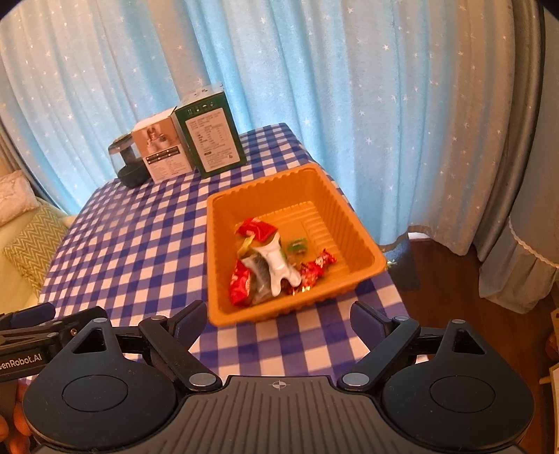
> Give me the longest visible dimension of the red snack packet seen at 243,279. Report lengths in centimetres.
Tip to tip, the red snack packet seen at 243,279 measures about 5.2 cm.
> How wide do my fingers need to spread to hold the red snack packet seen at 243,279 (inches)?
The red snack packet seen at 243,279 is roughly 1.3 in across.
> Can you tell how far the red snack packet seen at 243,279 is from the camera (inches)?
The red snack packet seen at 243,279 appears at a camera distance of 13.3 in.
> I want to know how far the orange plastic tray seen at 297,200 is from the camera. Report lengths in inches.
Seen from the camera, the orange plastic tray seen at 297,200 lies at a depth of 19.5 in.
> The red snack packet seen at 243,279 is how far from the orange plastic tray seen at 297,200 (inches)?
The Euclidean distance from the orange plastic tray seen at 297,200 to the red snack packet seen at 243,279 measures 8.6 in.
